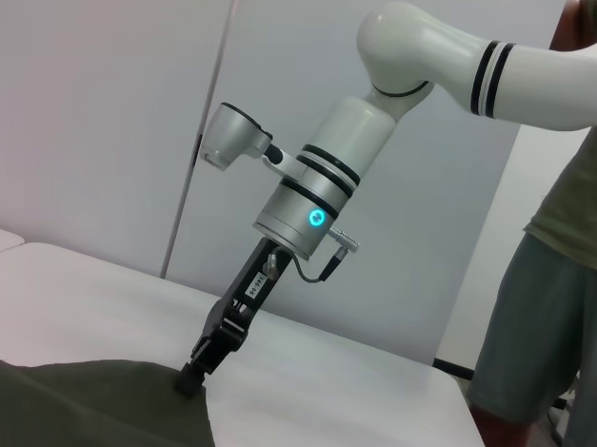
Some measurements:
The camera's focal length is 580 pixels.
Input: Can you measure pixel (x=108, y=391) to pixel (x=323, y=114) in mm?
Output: 429 millimetres
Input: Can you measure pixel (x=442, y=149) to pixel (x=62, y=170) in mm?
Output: 496 millimetres
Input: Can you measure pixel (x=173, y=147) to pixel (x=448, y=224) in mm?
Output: 372 millimetres
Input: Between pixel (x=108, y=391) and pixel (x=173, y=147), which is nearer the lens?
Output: pixel (x=108, y=391)
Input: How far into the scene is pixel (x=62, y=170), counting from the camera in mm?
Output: 770 millimetres
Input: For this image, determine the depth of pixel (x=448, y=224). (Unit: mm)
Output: 760 millimetres
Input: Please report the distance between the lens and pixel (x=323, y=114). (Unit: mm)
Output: 740 millimetres
